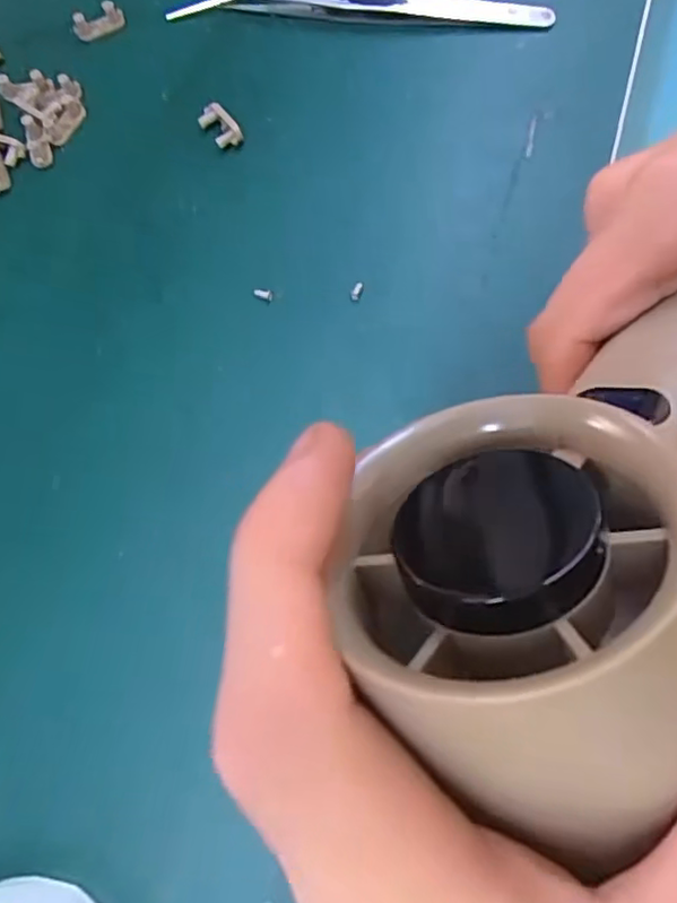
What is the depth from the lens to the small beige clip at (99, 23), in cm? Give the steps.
Edges: (72, 31), (122, 11)
Physical size across the line of sight ≈ 2.1 cm
Apparent size = sqrt((122 - 72)^2 + (31 - 11)^2) = 54 px
Focal length ≈ 670 px
Distance = focal length * physical size / apparent size = 670 * 2.1 / 54 = 26.1 cm
